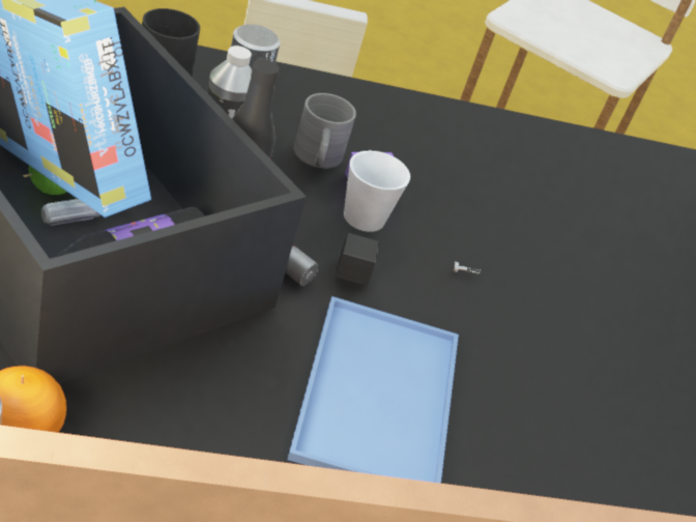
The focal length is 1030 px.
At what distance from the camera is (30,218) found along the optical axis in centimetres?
122.6

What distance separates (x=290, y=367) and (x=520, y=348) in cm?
30.2

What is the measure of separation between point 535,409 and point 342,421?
0.797 feet

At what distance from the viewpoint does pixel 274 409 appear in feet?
3.618

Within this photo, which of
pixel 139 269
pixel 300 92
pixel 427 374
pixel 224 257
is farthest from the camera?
pixel 300 92

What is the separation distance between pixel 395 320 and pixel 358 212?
0.178 meters

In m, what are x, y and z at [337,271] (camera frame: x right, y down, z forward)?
(-0.013, 0.014, 1.278)

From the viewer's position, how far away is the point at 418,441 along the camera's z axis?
1.114 metres

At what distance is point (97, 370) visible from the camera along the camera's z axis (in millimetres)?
1084

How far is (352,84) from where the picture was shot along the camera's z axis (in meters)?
1.638

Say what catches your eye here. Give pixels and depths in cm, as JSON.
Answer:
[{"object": "cup", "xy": [370, 199], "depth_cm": 132.3}, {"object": "tray", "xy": [377, 396], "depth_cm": 114.9}, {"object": "mug", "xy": [322, 135], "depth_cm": 141.3}]

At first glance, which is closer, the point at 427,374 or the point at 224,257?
the point at 224,257

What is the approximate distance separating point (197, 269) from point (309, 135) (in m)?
0.406

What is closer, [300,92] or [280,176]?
[280,176]

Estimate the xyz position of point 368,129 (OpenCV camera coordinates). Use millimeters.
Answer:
(31, -198, 1552)

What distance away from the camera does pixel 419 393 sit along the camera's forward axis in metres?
1.169

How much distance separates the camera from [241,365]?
1138mm

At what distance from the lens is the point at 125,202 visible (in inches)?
42.17
